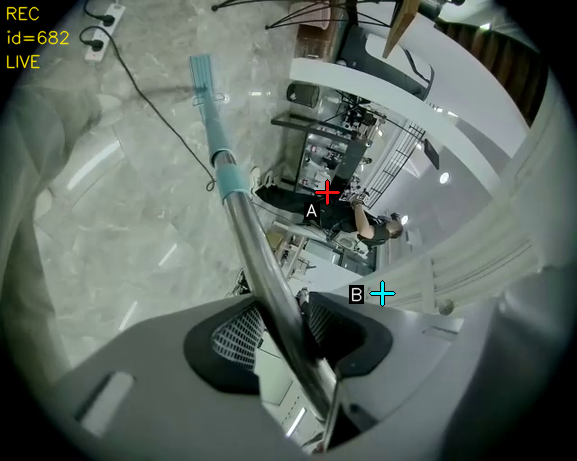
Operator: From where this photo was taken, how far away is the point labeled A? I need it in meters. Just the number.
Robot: 1.36
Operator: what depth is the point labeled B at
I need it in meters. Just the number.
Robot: 2.60
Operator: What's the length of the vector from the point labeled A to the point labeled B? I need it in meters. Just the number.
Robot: 2.84
